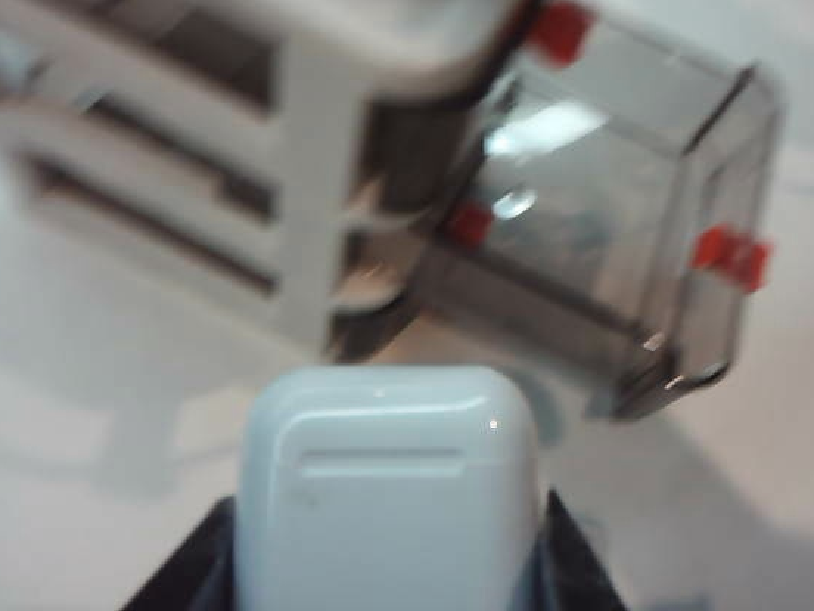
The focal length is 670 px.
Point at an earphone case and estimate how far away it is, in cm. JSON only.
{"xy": [390, 493], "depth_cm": 9.8}
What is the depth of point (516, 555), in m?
0.098
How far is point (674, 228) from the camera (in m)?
0.321
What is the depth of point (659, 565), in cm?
24.3
